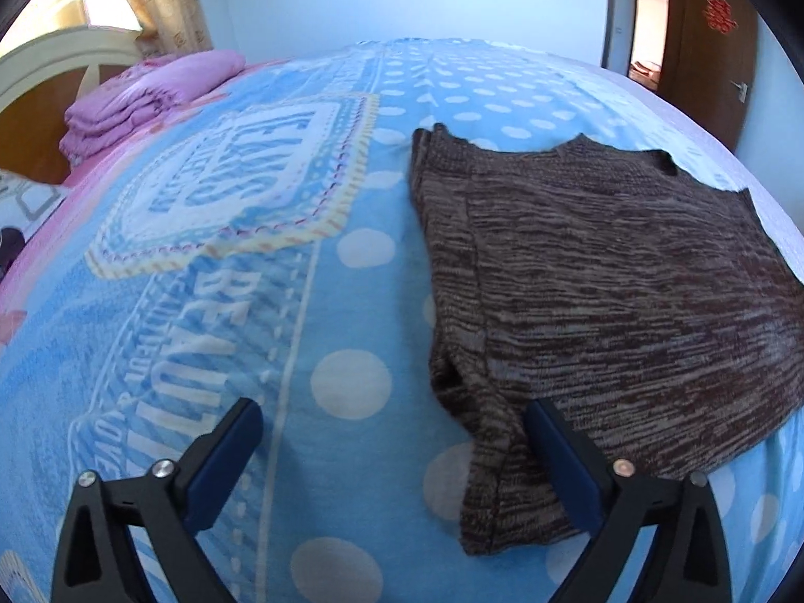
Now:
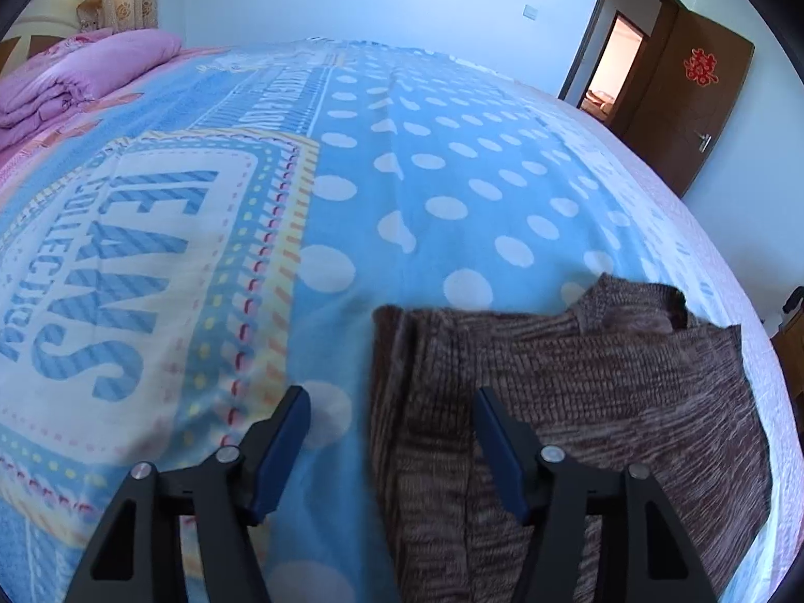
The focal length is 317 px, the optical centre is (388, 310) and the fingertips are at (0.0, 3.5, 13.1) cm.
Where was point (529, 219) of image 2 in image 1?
[531, 120]
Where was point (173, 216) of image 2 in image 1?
[290, 132]
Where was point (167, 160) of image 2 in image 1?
[276, 112]
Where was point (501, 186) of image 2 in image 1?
[511, 107]
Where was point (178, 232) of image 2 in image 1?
[295, 136]
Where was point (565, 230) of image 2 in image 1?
[562, 125]
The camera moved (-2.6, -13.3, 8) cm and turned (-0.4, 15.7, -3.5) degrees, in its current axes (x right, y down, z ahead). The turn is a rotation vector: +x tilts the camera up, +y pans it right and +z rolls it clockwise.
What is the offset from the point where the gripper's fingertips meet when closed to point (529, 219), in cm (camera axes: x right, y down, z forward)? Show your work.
Match in image 1: (531, 120)
Lens distortion: too large to triangulate
Estimated depth ≈ 23.5 cm
Right of the camera ≈ 11.6 cm
Down from the camera ≈ -7.5 cm
Offset = (right, down, depth) − fingertips = (11.6, -7.5, 23.5) − (0.0, 3.5, 13.1) = (11.6, -11.0, 10.4) cm
Would closing now pinch that exact spot? no
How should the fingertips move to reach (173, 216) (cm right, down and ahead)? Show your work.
Match in image 1: (290, 132)
Lens distortion: too large to triangulate
Estimated depth ≈ 15.7 cm
Right of the camera ≈ -13.3 cm
Down from the camera ≈ -5.8 cm
Offset = (right, down, depth) − fingertips = (-13.3, -5.8, 15.7) − (0.0, 3.5, 13.1) = (-13.3, -9.3, 2.6) cm
Would closing now pinch that exact spot? no
